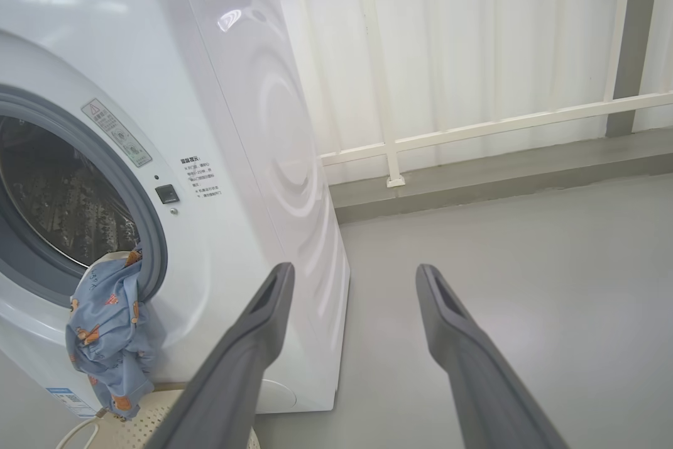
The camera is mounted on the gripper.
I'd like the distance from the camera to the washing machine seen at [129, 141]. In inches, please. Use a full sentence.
In camera coordinates, the washing machine seen at [129, 141] has a depth of 13.4 inches.
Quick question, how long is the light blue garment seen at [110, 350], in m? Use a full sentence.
Tip to tip, the light blue garment seen at [110, 350] measures about 0.245 metres.
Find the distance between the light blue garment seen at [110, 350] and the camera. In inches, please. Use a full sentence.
The light blue garment seen at [110, 350] sits 17.0 inches from the camera.
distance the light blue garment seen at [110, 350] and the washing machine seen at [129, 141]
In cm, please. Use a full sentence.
The distance of the light blue garment seen at [110, 350] from the washing machine seen at [129, 141] is about 29.3 centimetres.
